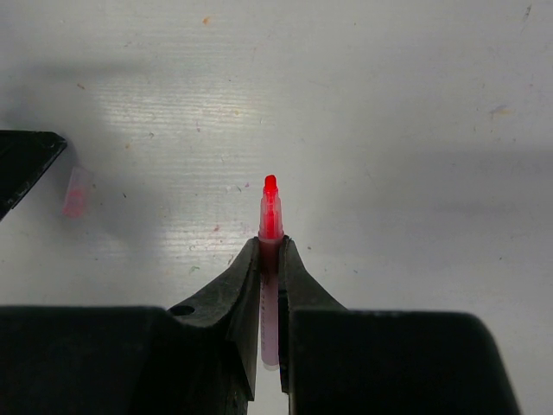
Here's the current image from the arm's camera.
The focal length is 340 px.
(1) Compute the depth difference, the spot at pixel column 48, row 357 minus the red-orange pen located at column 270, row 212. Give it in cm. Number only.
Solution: -10.4
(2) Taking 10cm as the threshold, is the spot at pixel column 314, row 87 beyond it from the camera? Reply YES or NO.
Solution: YES
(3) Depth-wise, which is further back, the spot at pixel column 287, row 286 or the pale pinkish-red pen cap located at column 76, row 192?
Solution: pale pinkish-red pen cap located at column 76, row 192
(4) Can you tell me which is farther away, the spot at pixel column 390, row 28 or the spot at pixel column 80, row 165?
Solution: spot at pixel column 80, row 165
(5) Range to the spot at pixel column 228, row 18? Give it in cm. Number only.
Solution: 23.7
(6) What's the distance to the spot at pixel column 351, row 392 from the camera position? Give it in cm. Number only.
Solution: 2.9
